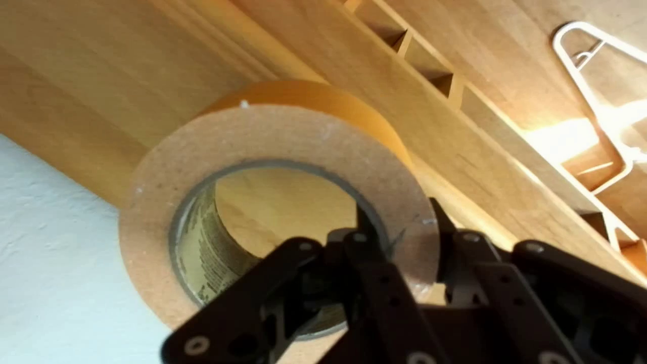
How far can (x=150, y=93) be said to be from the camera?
227 mm

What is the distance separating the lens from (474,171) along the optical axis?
24.2 centimetres

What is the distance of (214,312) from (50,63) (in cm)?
23.3

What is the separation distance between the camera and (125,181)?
0.30 m

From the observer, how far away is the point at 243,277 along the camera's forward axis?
0.10 meters

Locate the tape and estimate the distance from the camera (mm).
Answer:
(167, 176), 126 mm

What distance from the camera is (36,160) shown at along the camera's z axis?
0.33 meters

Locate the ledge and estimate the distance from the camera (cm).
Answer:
(91, 100), 24.9 cm

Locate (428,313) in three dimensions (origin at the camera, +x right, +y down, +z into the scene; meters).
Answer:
(0.026, 0.033, 0.094)

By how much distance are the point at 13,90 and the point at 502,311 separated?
1.102 ft

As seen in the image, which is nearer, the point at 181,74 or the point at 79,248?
the point at 181,74

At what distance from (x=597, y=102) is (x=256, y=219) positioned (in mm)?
559

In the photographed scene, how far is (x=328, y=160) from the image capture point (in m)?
0.12

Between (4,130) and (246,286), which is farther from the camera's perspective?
(4,130)

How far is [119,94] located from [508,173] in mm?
254

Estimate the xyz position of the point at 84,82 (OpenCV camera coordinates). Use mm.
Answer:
(-155, -65, 238)

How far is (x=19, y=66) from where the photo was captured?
248 mm

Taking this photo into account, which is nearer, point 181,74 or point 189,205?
point 189,205

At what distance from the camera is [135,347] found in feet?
1.08
